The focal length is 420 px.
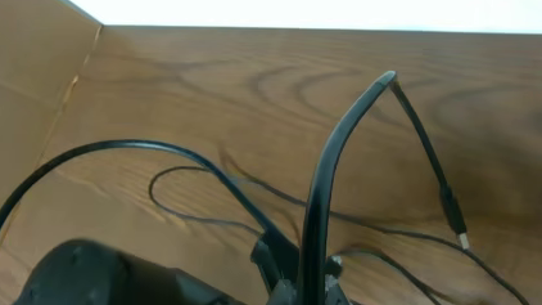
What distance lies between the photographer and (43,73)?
0.93m

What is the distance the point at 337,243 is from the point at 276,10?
356mm

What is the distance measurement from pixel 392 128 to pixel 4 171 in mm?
822

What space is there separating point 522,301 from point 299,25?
47.5cm

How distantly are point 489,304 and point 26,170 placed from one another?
0.94 m

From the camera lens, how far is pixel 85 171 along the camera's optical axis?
841 mm

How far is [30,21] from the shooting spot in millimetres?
891

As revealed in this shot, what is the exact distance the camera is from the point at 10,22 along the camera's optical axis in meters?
0.87

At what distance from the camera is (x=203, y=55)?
0.76 meters

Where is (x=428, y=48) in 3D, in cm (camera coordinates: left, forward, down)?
(-20.0, 52.2, -13.2)

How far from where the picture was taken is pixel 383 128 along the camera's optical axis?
519 mm

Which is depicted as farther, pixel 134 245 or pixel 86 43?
pixel 86 43

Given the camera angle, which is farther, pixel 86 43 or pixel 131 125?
pixel 86 43

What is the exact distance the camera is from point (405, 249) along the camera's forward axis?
45.3 centimetres

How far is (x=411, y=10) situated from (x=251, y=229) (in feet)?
1.15

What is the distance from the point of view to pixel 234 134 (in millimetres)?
655

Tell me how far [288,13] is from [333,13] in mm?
78

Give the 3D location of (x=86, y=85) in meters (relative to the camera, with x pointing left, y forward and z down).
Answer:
(0.407, 0.951, -0.148)

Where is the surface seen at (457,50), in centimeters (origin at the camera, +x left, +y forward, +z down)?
(-22.8, 49.9, -12.4)

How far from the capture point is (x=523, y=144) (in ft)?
1.39

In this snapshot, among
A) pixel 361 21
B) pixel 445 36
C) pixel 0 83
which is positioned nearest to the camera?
pixel 445 36

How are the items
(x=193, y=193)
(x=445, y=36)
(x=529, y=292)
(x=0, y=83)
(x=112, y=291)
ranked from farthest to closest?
(x=0, y=83) > (x=193, y=193) > (x=445, y=36) > (x=529, y=292) > (x=112, y=291)

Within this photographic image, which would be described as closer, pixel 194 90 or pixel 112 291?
pixel 112 291
